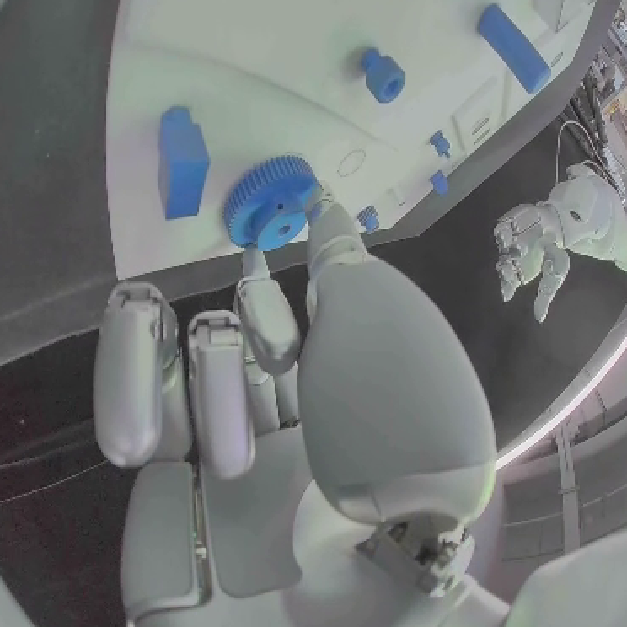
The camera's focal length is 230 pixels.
**Tell me: point <133, 211> or point <356, 142>, which is nearer the camera? Use a full sentence.**
Looking at point <133, 211> and point <356, 142>, the camera sits closer to point <133, 211>.

**the depth at point <228, 189>? Tell me briefly.**
The range from the camera to point <228, 189> is 4.1 inches.

**What's the depth of the gear at <270, 201> in this frame? Use a full sentence.**
Looking through the camera, the gear at <270, 201> is about 4.4 inches away.

**Point to a blue block.**
<181, 162>

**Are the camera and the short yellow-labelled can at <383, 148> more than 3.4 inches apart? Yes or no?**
I can't see the short yellow-labelled can here.

